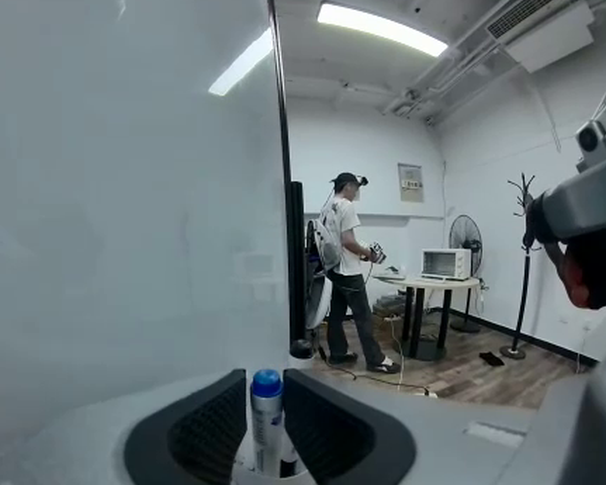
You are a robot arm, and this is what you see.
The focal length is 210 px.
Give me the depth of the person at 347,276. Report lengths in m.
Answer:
Approximately 1.63 meters.
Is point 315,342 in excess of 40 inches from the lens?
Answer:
Yes.
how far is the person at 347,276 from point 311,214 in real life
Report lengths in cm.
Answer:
Approximately 134 centimeters.
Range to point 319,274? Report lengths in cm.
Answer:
Approximately 176 centimeters.
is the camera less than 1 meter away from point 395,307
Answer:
No.
